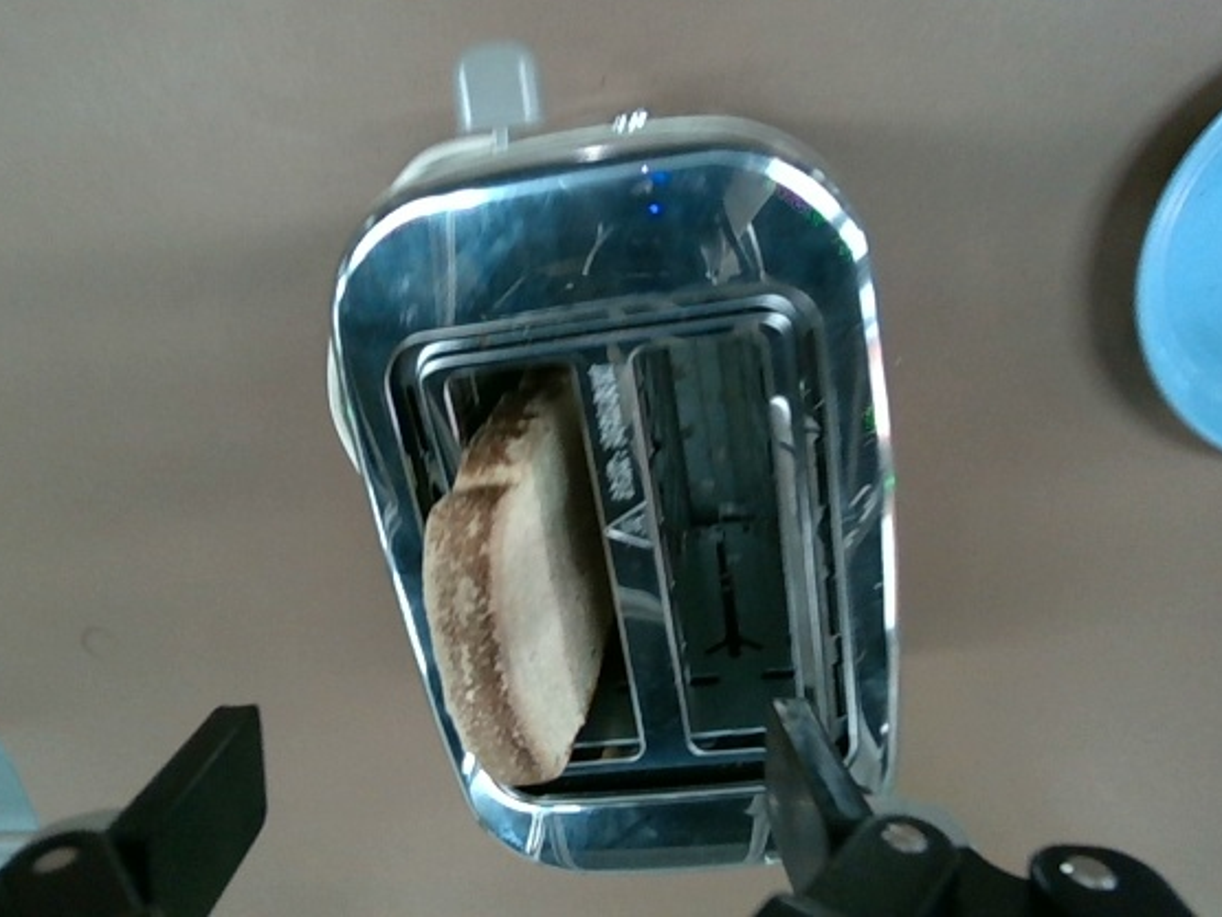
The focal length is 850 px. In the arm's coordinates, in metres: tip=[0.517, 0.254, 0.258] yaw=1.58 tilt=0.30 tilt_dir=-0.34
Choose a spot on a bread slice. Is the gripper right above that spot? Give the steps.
Bread slice: at (515, 564)
Spot straight below the gripper: (572, 488)
Error right in the image ~ -0.011 m
Error up in the image ~ -0.006 m
Image right, in the arm's axes = (cos(yaw), sin(yaw)) = (cos(1.58), sin(1.58)) = (-0.009, 1.000)
Image up, in the arm's axes = (-sin(yaw), cos(yaw)) = (-1.000, -0.009)
Move = error right * image right + error up * image up = -0.011 * (-0.009, 1.000) + (-0.006) * (-1.000, -0.009) = (0.006, -0.011) m
Target = tip + move = (0.517, 0.254) + (0.006, -0.011) = (0.523, 0.243) m
Length of the move = sqrt(0.006**2 + (-0.011)**2) = 0.013 m
Lined up (within 0.02 m)? 0.013 < 0.02, so yes
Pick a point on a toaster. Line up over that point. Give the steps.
Toaster: at (678, 262)
Spot straight below the gripper: (572, 488)
Error right in the image ~ 0.030 m
Error up in the image ~ 0.070 m
Image right, in the arm's axes = (cos(yaw), sin(yaw)) = (cos(1.58), sin(1.58)) = (-0.009, 1.000)
Image up, in the arm's axes = (-sin(yaw), cos(yaw)) = (-1.000, -0.009)
Move = error right * image right + error up * image up = 0.030 * (-0.009, 1.000) + 0.070 * (-1.000, -0.009) = (-0.070, 0.029) m
Target = tip + move = (0.517, 0.254) + (-0.070, 0.029) = (0.447, 0.283) m
Length of the move = sqrt((-0.070)**2 + 0.029**2) = 0.076 m
Lined up before moving (within 0.02 m)? 0.076 >= 0.02, so no
